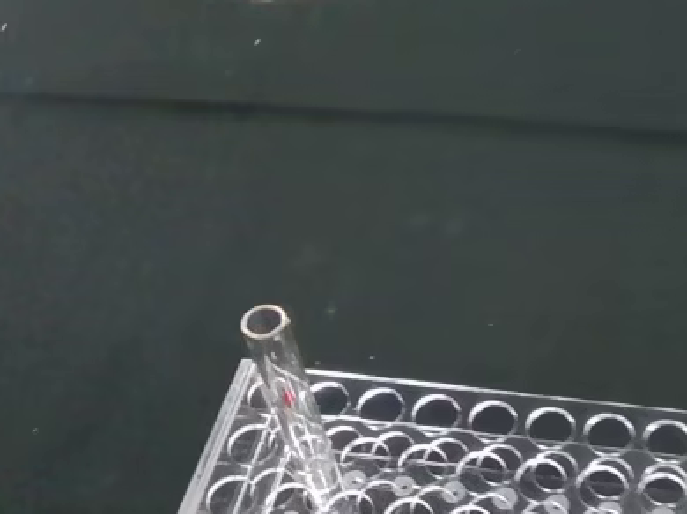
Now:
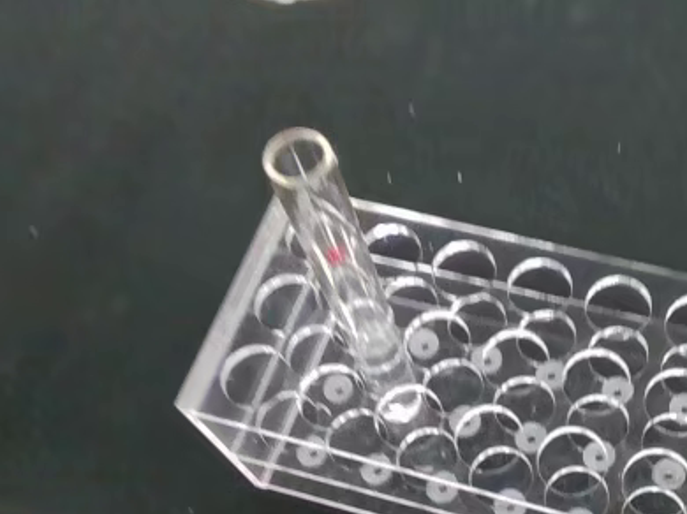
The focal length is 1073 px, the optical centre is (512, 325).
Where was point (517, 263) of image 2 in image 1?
[418, 398]
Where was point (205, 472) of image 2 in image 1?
out of view
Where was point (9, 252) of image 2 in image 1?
[16, 447]
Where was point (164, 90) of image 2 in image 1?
[135, 314]
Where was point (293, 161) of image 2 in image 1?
[261, 324]
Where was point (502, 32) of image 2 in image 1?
[398, 249]
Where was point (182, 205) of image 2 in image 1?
[155, 397]
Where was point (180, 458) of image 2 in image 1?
out of view
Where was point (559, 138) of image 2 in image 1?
[447, 321]
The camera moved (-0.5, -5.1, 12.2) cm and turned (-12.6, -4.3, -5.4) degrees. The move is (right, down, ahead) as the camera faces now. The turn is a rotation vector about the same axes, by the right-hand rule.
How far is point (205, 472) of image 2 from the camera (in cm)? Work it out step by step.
Same point in image 1: out of view, so can't triangulate
Estimated depth ≈ 37.5 cm
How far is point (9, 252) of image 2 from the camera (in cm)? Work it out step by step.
Same point in image 1: (16, 447)
Lens distortion: small
Corrected for the turn = (16, 447) rotated by (12.6, 4.3, 5.4) degrees = (111, 168)
Disparity in x = 111 - 9 = 102 px
Pixels from centre = 111 - 512 = -401 px
Depth = (focal length × move right - pixels from centre × move ahead) / disparity = (1073 × (-0.5) - (-401) × 12.2) / 102 = (-536.5 - (-4892.2)) / 102 = 4355.7 / 102 = 42.7 cm
